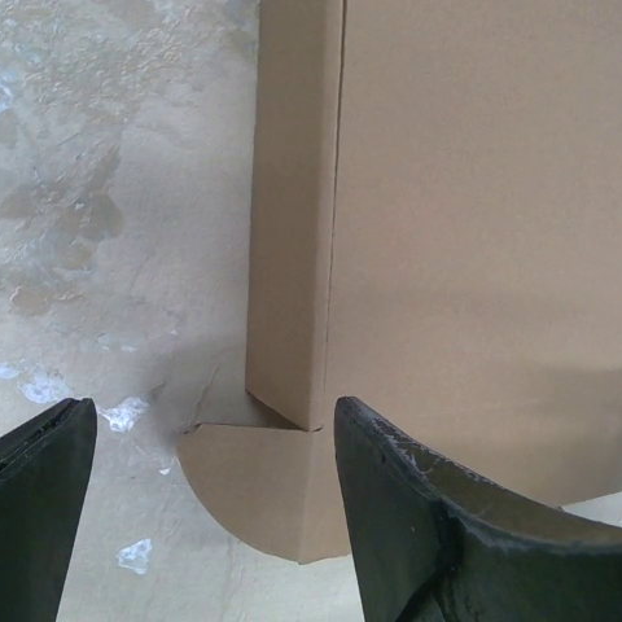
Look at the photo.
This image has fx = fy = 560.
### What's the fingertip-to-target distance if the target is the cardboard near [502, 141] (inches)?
Looks like 6.6 in.

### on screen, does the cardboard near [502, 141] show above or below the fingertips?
The cardboard near [502, 141] appears above the fingertips in the picture.

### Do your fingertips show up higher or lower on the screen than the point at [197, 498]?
In the frame, the fingertips appear higher than the point at [197, 498].

